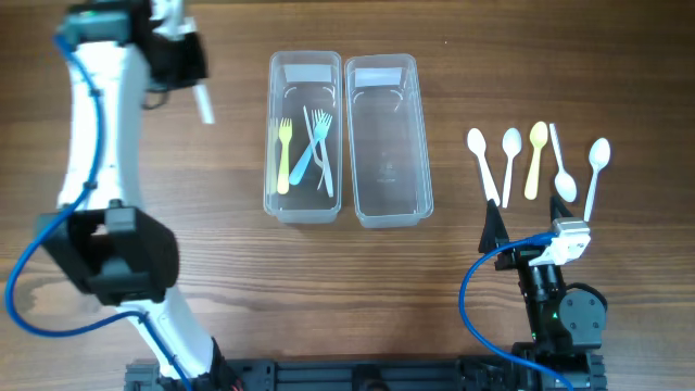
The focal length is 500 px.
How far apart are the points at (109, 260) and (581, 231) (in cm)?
60.2
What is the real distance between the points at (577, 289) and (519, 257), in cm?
9.2
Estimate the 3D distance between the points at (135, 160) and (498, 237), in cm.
46.9
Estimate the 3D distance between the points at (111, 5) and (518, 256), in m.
0.58
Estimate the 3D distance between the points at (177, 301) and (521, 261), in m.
0.46
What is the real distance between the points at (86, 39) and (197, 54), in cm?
19.6
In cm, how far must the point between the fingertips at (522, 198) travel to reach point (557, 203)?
5.0
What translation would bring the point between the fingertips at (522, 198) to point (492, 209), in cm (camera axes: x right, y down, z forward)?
-5.2, 1.6, -2.1
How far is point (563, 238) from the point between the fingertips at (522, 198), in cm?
8.2
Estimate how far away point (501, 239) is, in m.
0.68
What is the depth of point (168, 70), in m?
0.65
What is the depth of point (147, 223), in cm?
47.0
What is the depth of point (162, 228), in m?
0.51
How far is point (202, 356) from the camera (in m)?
0.66
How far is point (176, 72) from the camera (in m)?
0.67
